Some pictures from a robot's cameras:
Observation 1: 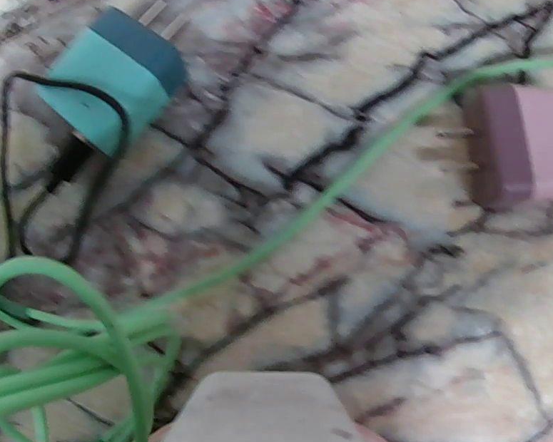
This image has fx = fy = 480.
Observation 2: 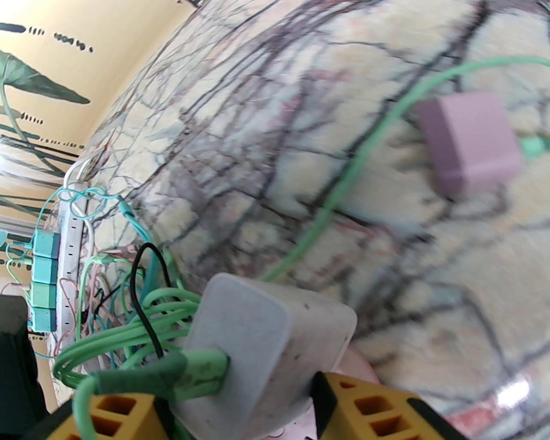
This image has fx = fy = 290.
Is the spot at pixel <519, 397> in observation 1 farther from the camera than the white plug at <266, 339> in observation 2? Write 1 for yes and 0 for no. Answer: 1
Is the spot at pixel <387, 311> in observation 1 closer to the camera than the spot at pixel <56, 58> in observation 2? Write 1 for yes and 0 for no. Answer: 1
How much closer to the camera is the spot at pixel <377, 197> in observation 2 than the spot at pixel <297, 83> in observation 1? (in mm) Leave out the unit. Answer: 46
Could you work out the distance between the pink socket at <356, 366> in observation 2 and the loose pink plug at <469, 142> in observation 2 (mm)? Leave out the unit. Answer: 112
